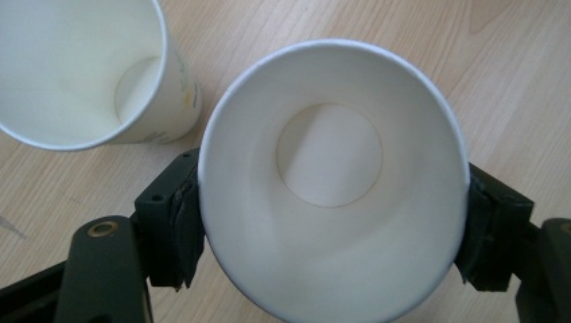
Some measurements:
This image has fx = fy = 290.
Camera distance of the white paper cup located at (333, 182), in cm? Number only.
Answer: 13.1
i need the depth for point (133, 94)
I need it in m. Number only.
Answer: 0.182
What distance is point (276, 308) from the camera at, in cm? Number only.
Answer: 7.8
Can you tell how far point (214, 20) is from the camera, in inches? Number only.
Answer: 7.2
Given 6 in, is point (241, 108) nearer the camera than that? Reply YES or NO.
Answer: YES
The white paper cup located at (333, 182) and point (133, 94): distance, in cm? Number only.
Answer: 13.7
